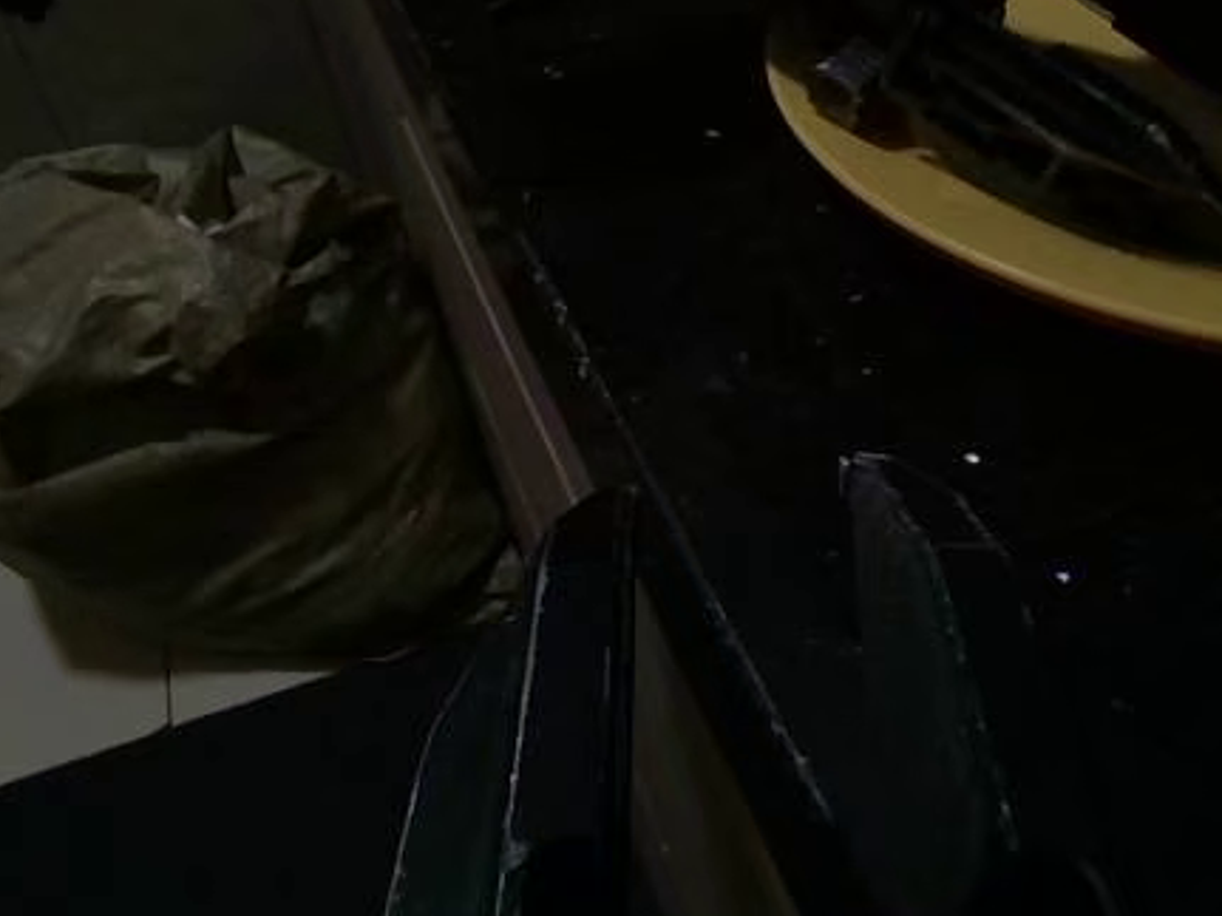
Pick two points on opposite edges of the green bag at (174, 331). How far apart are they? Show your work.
True span ≈ 46.7 cm
Endpoints: (153, 152), (213, 648)
Span in pixels = √((213 − 153)² + (648 − 152)²) = 500 px
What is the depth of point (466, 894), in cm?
6.4
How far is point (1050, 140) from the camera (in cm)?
20.4
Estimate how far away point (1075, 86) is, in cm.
20.9
